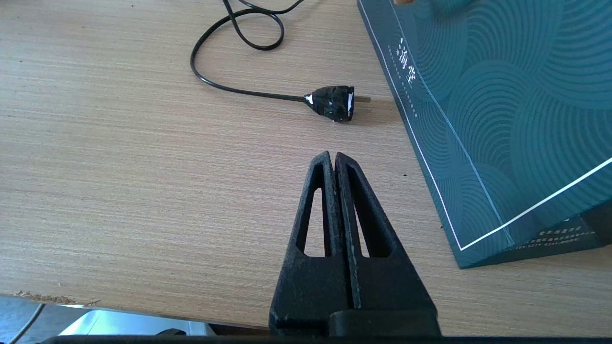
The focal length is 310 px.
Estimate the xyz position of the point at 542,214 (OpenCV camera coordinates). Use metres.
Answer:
(0.109, 0.019, 0.142)

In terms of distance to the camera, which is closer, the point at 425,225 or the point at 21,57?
the point at 425,225

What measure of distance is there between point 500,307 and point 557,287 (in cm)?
4.5

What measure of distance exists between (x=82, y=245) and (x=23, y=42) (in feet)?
0.823

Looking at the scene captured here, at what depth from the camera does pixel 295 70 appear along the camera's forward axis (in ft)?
0.987

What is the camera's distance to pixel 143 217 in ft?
0.757

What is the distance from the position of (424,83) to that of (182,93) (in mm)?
210

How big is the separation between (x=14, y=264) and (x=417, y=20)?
0.333 meters

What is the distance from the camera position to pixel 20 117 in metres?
0.273

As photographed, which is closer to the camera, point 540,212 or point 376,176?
point 540,212

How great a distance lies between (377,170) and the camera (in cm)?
25.3

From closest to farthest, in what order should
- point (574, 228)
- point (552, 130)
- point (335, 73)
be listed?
point (552, 130)
point (574, 228)
point (335, 73)

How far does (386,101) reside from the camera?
28.5cm

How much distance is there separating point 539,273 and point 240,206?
0.723 feet

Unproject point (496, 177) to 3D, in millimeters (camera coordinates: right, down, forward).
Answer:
(103, 2, 169)

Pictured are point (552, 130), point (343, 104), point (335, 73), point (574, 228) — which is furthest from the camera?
point (335, 73)

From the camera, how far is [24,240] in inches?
8.76

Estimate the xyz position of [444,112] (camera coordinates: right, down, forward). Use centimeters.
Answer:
(9.2, -4.1, 20.8)

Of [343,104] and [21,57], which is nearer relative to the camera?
[343,104]

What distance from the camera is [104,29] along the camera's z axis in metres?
0.327

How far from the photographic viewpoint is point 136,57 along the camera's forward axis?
30.8 cm

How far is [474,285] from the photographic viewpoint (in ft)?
0.698

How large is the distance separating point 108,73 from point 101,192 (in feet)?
0.427
